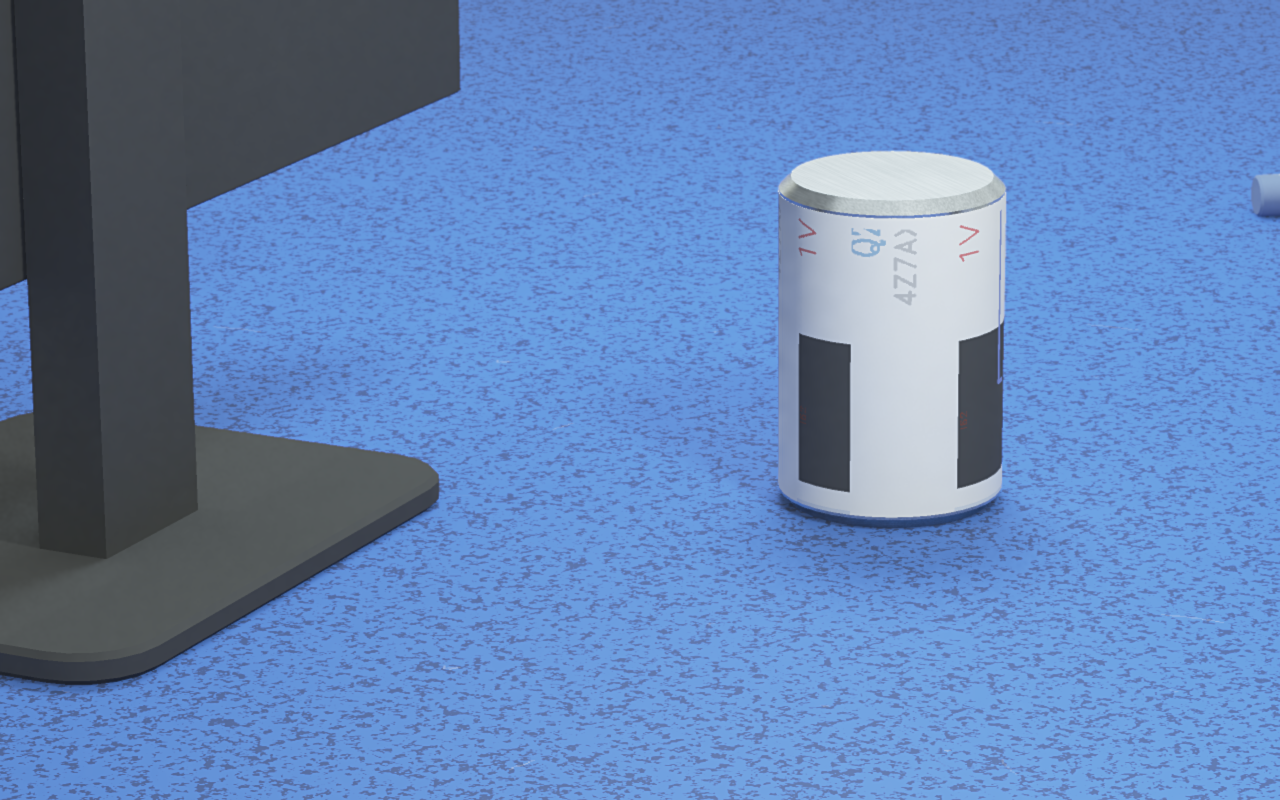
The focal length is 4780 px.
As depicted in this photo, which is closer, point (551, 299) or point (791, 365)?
point (791, 365)

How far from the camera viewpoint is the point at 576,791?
1.333 metres

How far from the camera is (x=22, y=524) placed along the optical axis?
1534 mm

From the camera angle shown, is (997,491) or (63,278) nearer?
(63,278)

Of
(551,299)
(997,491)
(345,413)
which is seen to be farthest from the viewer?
(551,299)

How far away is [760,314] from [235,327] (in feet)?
0.648

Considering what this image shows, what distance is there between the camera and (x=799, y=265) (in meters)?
1.543

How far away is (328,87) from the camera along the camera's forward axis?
164.4cm

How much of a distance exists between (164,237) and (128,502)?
0.277 ft

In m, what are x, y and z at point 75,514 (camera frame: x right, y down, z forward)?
(-0.177, 0.036, 1.501)

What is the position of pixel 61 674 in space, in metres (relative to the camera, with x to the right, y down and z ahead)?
(-0.172, 0.081, 1.417)

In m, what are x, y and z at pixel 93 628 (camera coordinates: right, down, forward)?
(-0.164, 0.069, 1.437)

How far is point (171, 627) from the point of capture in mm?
1438

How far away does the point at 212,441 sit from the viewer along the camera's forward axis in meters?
1.619

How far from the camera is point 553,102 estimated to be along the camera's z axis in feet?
7.026

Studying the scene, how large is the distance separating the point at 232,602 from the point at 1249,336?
472 millimetres

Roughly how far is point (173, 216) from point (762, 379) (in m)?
0.288

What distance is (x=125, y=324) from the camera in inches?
58.78

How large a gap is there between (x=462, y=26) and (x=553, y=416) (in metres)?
0.648

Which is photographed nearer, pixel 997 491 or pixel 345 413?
pixel 997 491

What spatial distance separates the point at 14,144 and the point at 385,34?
0.234 m

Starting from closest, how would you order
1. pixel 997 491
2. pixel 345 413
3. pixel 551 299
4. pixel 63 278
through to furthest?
1. pixel 63 278
2. pixel 997 491
3. pixel 345 413
4. pixel 551 299

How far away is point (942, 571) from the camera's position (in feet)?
4.964
